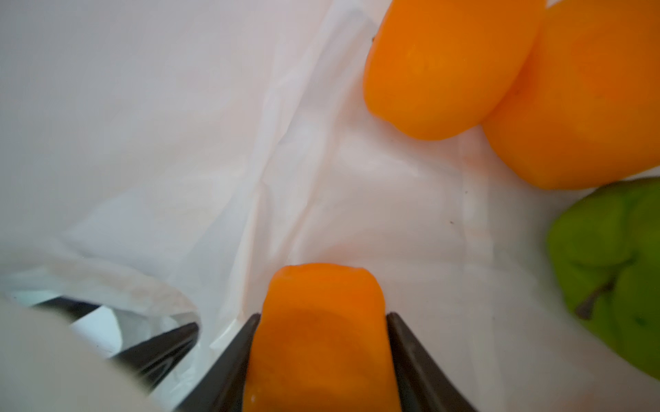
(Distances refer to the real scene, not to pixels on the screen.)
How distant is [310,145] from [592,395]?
18.4cm

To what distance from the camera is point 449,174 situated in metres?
0.131

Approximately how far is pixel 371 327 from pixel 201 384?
0.168ft

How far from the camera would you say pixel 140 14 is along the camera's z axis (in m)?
0.215

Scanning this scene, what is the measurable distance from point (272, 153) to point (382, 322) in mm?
122

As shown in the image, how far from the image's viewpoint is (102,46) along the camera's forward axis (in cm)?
22.4

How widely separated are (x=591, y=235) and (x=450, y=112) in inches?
2.84

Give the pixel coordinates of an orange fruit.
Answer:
(321, 339)

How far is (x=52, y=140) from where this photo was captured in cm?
22.6

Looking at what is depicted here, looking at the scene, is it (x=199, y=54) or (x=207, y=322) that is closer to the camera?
(x=207, y=322)

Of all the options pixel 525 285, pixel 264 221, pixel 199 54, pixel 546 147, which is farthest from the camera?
pixel 199 54

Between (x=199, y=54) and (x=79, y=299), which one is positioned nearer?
(x=79, y=299)

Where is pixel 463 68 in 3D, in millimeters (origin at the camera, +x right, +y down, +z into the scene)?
(50, -42, 82)

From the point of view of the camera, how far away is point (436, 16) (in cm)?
7.7

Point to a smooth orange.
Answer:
[321,364]

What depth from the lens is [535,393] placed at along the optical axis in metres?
0.111

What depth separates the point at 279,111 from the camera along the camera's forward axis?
16.7cm

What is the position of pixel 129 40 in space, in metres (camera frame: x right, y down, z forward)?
(-0.179, -0.135, 0.215)

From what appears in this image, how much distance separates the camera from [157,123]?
0.639 feet

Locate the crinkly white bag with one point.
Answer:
[179,124]
